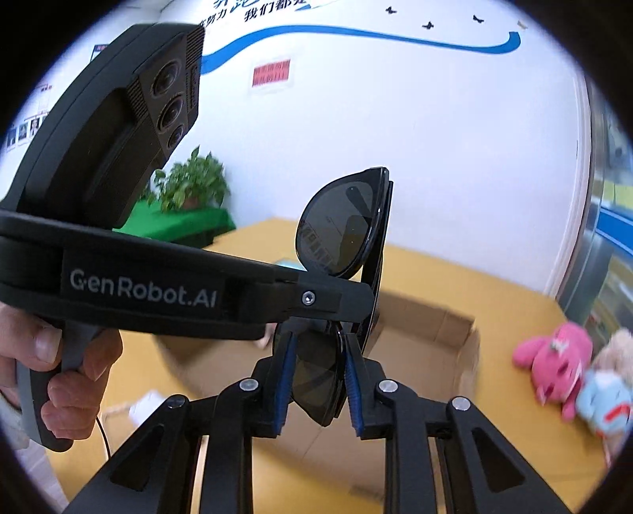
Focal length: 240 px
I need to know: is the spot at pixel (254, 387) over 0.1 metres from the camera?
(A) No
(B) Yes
A
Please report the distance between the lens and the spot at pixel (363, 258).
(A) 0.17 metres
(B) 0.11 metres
B
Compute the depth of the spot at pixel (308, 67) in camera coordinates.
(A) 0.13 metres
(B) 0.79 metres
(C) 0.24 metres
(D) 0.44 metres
B
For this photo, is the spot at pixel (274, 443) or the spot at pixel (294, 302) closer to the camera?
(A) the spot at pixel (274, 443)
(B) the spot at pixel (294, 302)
B
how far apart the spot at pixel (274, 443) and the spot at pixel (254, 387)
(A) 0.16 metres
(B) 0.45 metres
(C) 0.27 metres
C
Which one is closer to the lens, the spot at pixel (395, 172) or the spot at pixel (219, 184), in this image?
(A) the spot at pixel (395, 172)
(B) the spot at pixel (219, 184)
A
